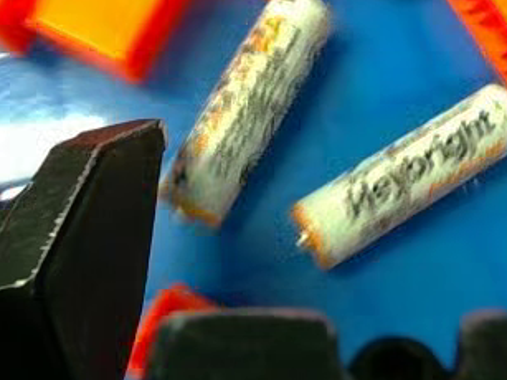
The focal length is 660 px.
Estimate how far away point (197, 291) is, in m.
0.124
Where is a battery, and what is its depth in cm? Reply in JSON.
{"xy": [344, 217], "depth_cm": 11.9}
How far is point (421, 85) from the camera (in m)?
0.139
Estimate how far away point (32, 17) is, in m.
0.124
